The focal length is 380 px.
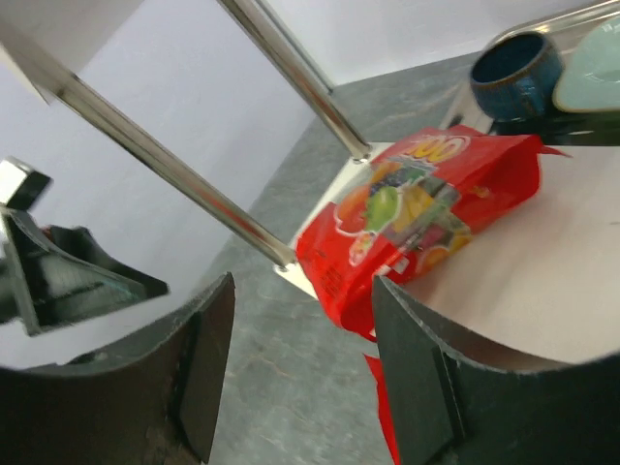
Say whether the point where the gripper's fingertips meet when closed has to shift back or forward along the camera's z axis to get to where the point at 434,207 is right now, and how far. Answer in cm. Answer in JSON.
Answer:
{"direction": "forward", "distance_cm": 8.3}

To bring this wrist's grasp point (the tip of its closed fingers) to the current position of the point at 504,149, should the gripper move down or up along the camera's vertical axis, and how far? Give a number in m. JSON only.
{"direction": "up", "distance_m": 0.071}

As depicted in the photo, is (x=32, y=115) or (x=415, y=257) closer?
(x=415, y=257)

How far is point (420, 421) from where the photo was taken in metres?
0.089

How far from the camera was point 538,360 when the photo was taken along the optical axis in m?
0.070

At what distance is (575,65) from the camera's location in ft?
1.246

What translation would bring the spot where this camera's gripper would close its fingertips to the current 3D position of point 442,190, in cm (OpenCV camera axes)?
(8.5, -4.7, 8.6)

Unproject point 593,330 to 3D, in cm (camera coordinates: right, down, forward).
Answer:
(15.8, 5.4, 20.7)

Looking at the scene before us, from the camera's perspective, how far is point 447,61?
59.0cm

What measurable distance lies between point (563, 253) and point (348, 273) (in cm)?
13.9

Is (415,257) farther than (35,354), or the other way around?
(35,354)

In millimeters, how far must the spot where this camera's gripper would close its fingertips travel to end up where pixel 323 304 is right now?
109

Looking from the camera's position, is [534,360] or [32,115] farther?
[32,115]

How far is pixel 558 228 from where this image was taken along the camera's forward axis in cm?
25.3

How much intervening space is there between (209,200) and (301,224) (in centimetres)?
24.1

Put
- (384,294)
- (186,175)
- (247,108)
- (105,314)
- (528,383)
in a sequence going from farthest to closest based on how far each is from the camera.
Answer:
(247,108) > (186,175) > (105,314) > (384,294) > (528,383)

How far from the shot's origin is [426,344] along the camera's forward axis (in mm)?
84

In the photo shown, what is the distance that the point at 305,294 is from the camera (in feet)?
1.602

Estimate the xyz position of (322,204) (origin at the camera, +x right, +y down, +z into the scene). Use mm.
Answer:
(17, -36, 477)

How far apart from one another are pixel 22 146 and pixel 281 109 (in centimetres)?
47.8

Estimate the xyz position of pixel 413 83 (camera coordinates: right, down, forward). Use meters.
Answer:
(0.172, -0.245, 0.618)

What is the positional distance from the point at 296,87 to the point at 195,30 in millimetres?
434

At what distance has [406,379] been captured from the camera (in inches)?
3.96

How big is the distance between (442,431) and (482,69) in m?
0.449

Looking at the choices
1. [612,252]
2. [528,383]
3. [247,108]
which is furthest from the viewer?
[247,108]

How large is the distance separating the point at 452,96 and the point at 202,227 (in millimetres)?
520

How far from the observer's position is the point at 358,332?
238mm
